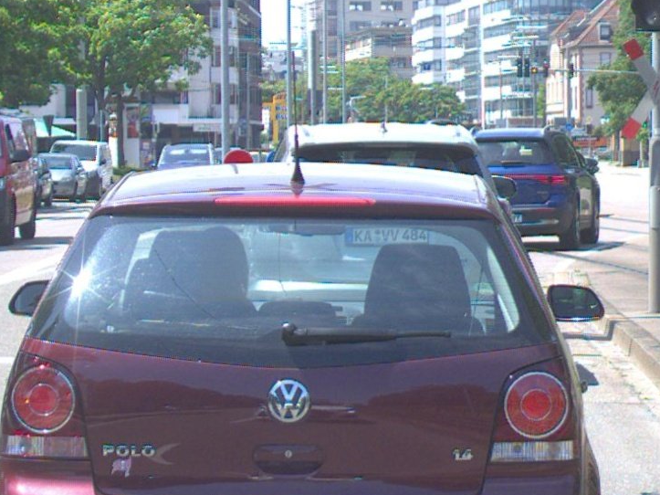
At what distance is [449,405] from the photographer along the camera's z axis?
763 centimetres

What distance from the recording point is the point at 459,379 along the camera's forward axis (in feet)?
25.1

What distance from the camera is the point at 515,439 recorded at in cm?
767

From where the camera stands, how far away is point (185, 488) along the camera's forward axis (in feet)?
25.0

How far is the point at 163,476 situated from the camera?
25.2 ft

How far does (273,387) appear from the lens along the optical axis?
7.54 m

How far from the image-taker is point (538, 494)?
765 centimetres

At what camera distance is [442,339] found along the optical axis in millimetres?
8138

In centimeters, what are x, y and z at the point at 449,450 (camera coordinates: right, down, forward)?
(29, 49, 763)

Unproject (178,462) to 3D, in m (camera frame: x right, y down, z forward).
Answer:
(-0.37, 0.52, 7.65)

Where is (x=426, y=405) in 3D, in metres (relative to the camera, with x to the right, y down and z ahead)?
(0.24, 0.38, 7.63)

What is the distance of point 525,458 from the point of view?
7667 millimetres
